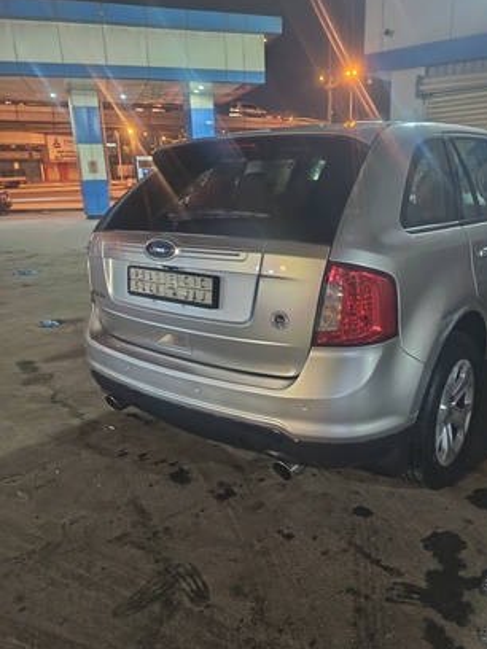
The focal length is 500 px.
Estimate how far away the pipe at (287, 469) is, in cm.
195.7
